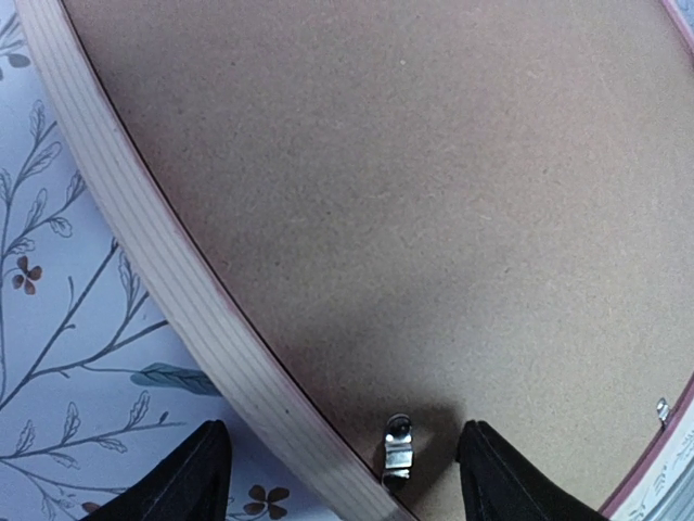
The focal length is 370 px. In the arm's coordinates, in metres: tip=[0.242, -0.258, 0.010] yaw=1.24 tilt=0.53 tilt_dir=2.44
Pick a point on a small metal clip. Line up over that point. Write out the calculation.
Small metal clip: pixel (398, 428)
Where the gripper would land: (344, 442)
Offset right in the picture ≈ 0.016 m
Offset up in the picture ≈ 0.003 m
Picture right, in the arm's axes = (cos(yaw), sin(yaw)) = (cos(1.24), sin(1.24)) = (0.325, 0.946)
Picture up, in the arm's axes = (-sin(yaw), cos(yaw)) = (-0.946, 0.325)
Move = offset right * picture right + offset up * picture up = 0.016 * (0.325, 0.946) + 0.003 * (-0.946, 0.325) = (0.002, 0.016) m
New position = tip + move = (0.242, -0.258) + (0.002, 0.016) = (0.244, -0.242) m
Distance to move = sqrt(0.002^2 + 0.016^2) = 0.016 m
Lined up before the move (within 0.02 m)? 0.016 < 0.02, so yes
